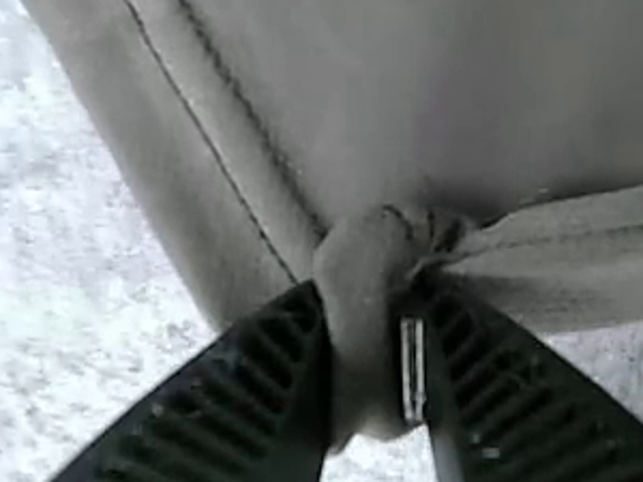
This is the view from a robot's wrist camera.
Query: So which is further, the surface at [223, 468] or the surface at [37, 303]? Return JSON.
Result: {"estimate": "surface at [37, 303]"}
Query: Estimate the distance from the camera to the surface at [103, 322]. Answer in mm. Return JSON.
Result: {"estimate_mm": 190}
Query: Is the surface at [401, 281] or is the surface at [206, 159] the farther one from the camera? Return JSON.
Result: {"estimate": "surface at [206, 159]"}
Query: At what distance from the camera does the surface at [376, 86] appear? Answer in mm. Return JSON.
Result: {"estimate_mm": 148}
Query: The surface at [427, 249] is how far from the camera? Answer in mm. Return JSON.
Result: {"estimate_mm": 146}
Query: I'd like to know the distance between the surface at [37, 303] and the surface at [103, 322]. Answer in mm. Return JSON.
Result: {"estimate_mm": 12}
